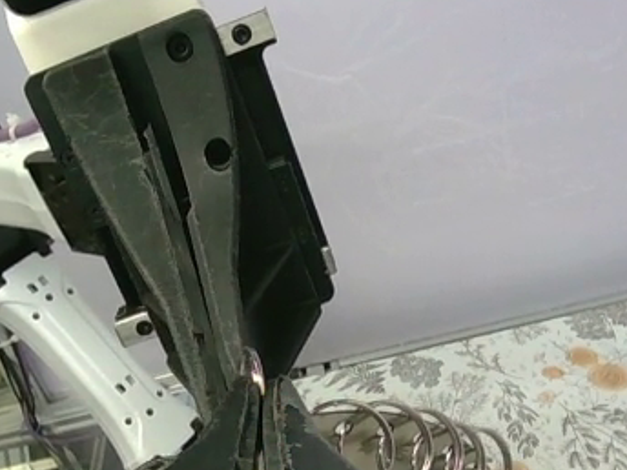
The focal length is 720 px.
**Question:** Please tell me whether the spot at (502,303) or the spot at (225,343) is farther from the camera.
A: the spot at (502,303) B: the spot at (225,343)
**Answer:** A

**Question:** I'm trying to figure out if the spot at (412,179) or the spot at (15,206) is closer to the camera. Which?
A: the spot at (15,206) B: the spot at (412,179)
**Answer:** A

**Question:** Any idea how far the spot at (502,303) is from the spot at (562,135)?
A: 21.7 cm B: 9.3 cm C: 33.2 cm D: 14.2 cm
**Answer:** A

**Question:** Work out how far the spot at (551,6) is from the camera's viewpoint.
A: 73.8 cm B: 39.4 cm C: 21.0 cm
**Answer:** A

**Question:** Along the viewing direction, how far away is the spot at (378,37)?
A: 130.2 cm B: 41.5 cm C: 73.5 cm
**Answer:** C

**Question:** From this vantage point, how far off is the spot at (562,135)?
A: 80.3 cm B: 42.7 cm
**Answer:** A

**Question:** Checking: how far is the spot at (551,6) from the spot at (15,206)?
A: 38.9 cm B: 55.8 cm C: 18.9 cm D: 27.1 cm
**Answer:** B

